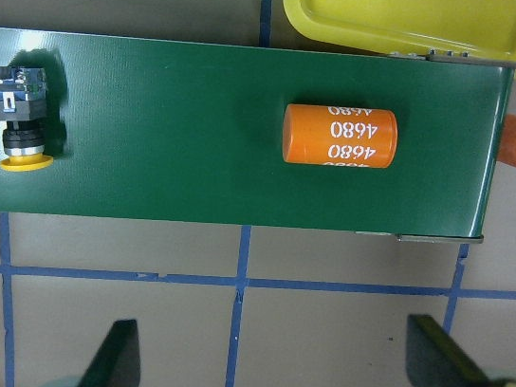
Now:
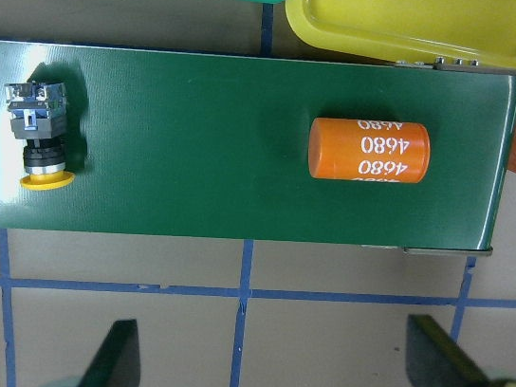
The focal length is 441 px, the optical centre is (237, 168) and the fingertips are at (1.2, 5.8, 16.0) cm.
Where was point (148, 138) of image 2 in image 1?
[126, 124]
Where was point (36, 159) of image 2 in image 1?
[15, 141]
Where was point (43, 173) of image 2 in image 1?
[21, 154]
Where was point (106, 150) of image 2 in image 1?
[85, 135]
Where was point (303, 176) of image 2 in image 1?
[277, 161]
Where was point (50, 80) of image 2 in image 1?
[30, 64]
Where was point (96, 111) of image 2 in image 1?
[75, 97]
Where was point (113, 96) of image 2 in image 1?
[91, 82]
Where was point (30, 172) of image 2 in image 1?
[9, 153]
